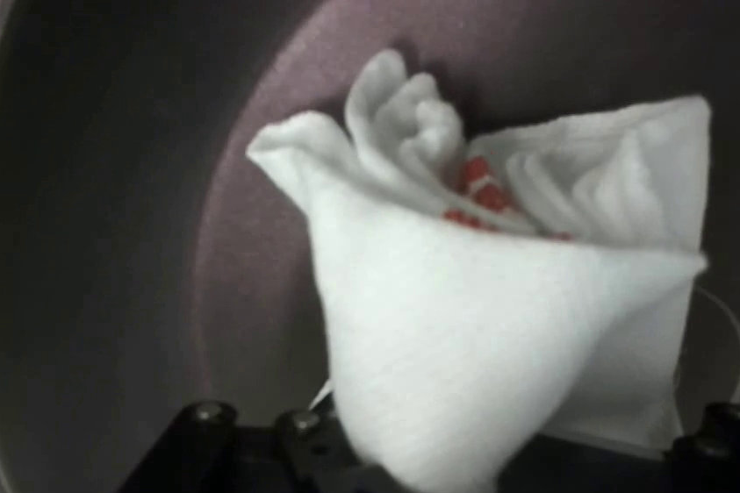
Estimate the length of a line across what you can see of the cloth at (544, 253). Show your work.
Physical span ≈ 8.1 cm
Edges: (325, 328), (708, 198)
Span in pixels = √((708 − 325)² + (328 − 198)²) = 404 px
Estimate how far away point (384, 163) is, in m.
0.131
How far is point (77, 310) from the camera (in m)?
0.175
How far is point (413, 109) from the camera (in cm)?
14.2
